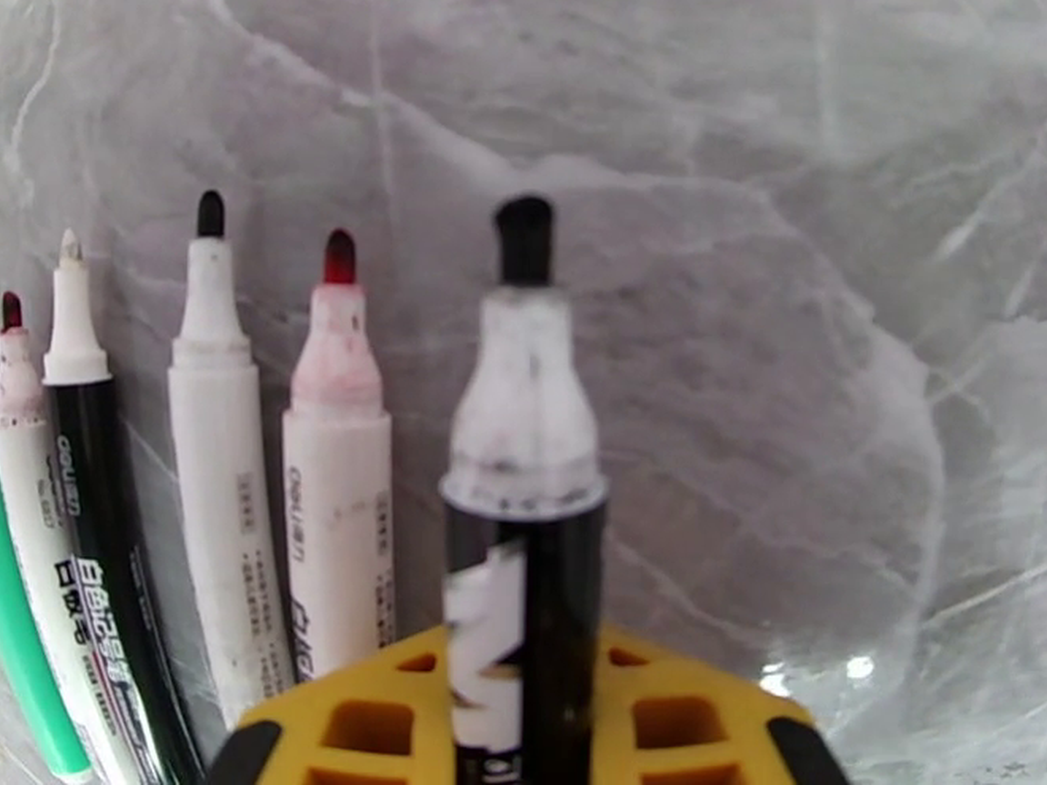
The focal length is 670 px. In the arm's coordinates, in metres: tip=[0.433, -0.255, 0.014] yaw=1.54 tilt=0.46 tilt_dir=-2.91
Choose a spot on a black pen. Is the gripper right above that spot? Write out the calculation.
Black pen: at (108, 565)
Where the gripper would land: (549, 628)
Error right in the image ~ -0.077 m
Error up in the image ~ 0.005 m
Image right, in the arm's axes = (cos(yaw), sin(yaw)) = (cos(1.54), sin(1.54)) = (0.031, 1.000)
Image up, in the arm's axes = (-sin(yaw), cos(yaw)) = (-1.000, 0.031)
Move = error right * image right + error up * image up = -0.077 * (0.031, 1.000) + 0.005 * (-1.000, 0.031) = (-0.007, -0.077) m
New position = tip + move = (0.433, -0.255) + (-0.007, -0.077) = (0.426, -0.332) m
Length of the move = sqrt((-0.007)**2 + (-0.077)**2) = 0.077 m
Lined up (within 0.02 m)? 0.077 >= 0.02, so no
